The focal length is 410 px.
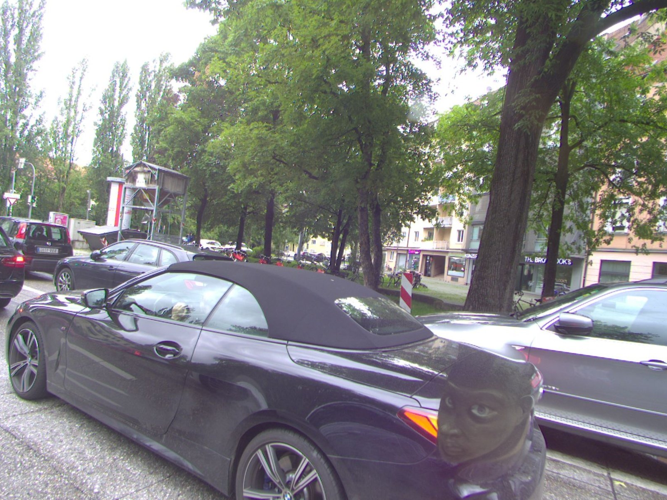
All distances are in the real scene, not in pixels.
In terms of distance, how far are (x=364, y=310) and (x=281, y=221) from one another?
112ft

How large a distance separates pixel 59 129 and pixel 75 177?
7.56 metres

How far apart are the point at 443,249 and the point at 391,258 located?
43.4 feet

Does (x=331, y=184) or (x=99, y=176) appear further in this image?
(x=99, y=176)

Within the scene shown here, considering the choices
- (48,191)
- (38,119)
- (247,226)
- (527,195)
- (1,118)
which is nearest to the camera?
(527,195)

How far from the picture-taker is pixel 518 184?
31.9 feet

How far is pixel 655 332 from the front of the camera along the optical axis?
15.9ft

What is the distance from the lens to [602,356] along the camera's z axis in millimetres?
3693

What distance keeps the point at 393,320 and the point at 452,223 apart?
46821 mm

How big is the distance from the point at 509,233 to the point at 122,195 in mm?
23970

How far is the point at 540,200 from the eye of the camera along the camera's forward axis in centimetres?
1978

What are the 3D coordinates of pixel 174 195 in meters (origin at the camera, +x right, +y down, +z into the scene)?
(-7.57, -2.48, 19.33)

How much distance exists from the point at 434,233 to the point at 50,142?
52.7 meters

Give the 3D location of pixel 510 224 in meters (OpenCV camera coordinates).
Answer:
(4.05, -0.56, 9.63)

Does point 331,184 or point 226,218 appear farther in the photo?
point 226,218

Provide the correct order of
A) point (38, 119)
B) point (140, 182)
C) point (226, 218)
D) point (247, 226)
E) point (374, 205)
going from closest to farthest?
point (374, 205)
point (140, 182)
point (226, 218)
point (247, 226)
point (38, 119)

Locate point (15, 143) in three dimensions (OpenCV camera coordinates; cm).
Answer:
(-3818, -1225, 4826)

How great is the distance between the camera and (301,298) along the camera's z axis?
246 centimetres

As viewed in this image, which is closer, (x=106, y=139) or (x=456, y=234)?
(x=456, y=234)

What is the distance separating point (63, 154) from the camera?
5477 centimetres

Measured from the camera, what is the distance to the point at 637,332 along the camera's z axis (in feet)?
16.3

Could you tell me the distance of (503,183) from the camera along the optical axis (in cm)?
989

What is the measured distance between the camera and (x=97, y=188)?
62.2m
